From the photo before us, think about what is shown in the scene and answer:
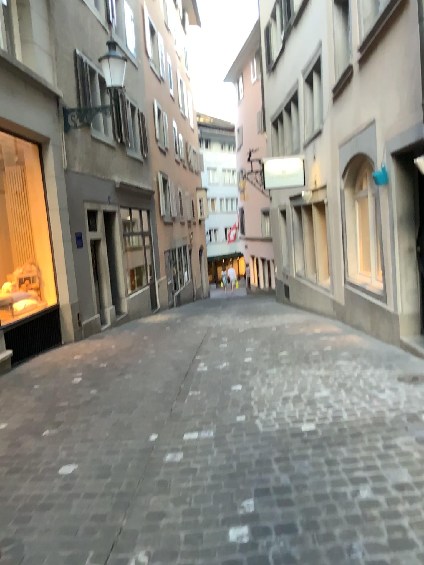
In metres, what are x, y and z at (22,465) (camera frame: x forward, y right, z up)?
(3.06, -1.24, -1.25)

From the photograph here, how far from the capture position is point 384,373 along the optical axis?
14.6 ft

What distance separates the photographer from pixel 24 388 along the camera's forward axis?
4.99 meters

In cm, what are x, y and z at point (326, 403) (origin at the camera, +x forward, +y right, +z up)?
(378, 94, -104)

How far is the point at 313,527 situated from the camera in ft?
7.13

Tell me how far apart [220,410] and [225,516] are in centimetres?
159

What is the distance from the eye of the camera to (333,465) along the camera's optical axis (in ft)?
9.00

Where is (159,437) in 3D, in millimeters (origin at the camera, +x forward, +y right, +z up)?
(3469, -387, -1197)

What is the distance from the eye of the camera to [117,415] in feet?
13.2

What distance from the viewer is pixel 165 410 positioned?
160 inches

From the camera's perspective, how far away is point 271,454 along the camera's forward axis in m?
2.97

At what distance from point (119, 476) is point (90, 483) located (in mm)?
173

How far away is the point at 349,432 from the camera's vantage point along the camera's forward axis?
3180 mm

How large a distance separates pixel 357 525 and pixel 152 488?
45.5 inches

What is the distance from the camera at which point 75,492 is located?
269cm
